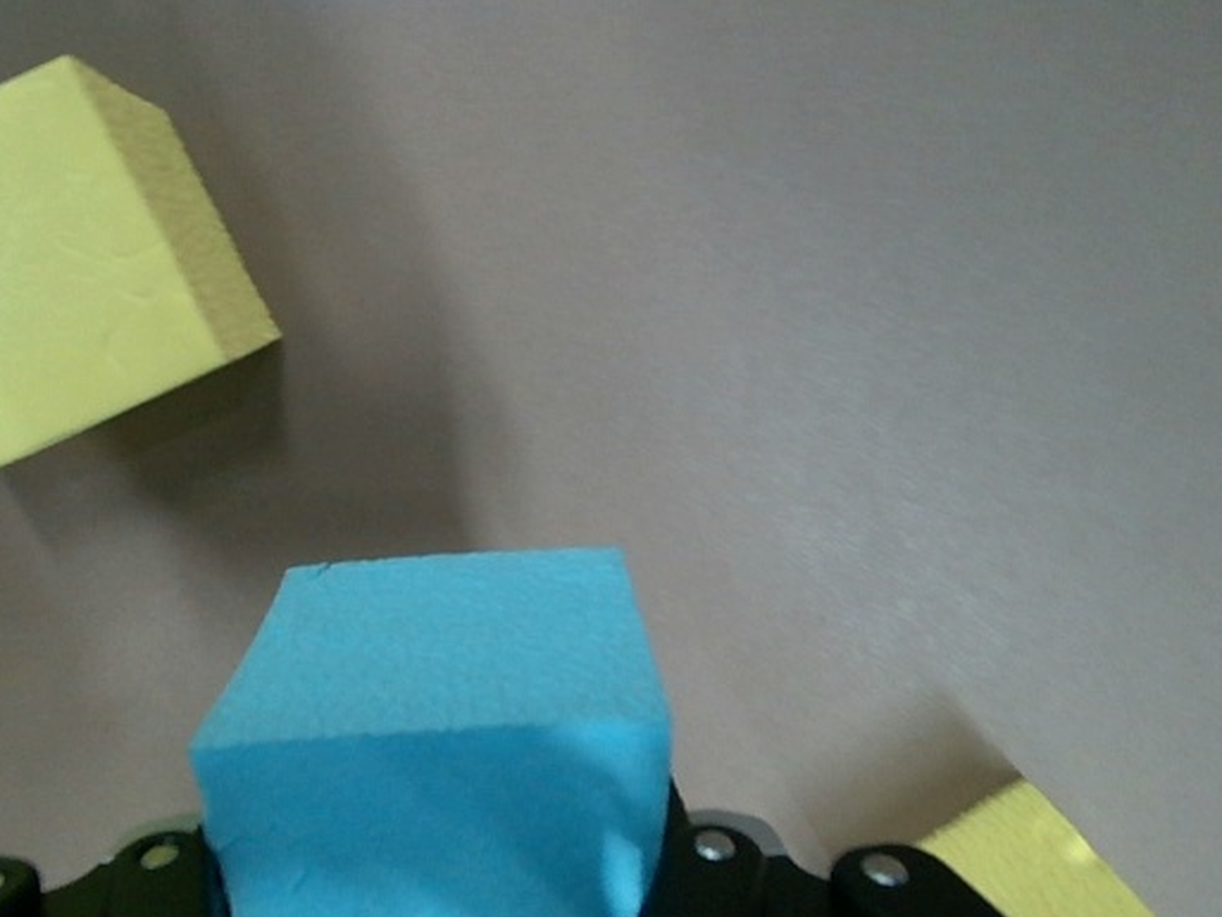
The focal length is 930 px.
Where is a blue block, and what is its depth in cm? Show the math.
Location: (429, 751)
Edges: (196, 769), (668, 769)
Size in the image = 668 − 196 = 472 px
Physical size ≈ 5.7 cm
Depth = focal length × physical size ÷ size in the image = 930 × 5.7 ÷ 472 = 11.2 cm
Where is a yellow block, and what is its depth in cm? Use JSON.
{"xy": [17, 272], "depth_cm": 16.2}
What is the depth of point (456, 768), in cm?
11.1
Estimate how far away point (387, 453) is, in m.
0.233
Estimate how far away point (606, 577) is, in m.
0.154
